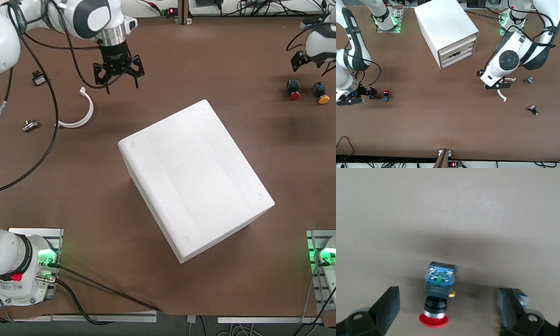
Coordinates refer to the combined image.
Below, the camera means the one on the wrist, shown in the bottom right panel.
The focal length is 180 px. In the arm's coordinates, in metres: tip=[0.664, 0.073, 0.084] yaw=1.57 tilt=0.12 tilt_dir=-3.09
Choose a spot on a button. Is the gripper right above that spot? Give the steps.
Button: pixel (438, 293)
Spot straight below the gripper: (456, 273)
Gap right in the image ≈ -0.023 m
Gap up in the image ≈ -0.023 m
Image right, in the arm's axes = (cos(yaw), sin(yaw)) = (cos(1.57), sin(1.57)) = (0.001, 1.000)
Image up, in the arm's axes = (-sin(yaw), cos(yaw)) = (-1.000, 0.001)
Move = gap right * image right + gap up * image up = -0.023 * (0.001, 1.000) + (-0.023) * (-1.000, 0.001) = (0.023, -0.023) m
New position = tip + move = (0.664, 0.073) + (0.023, -0.023) = (0.687, 0.050) m
Length of the move = sqrt(0.023^2 + (-0.023)^2) = 0.033 m
Lined up (within 0.02 m)? 0.033 >= 0.02, so no
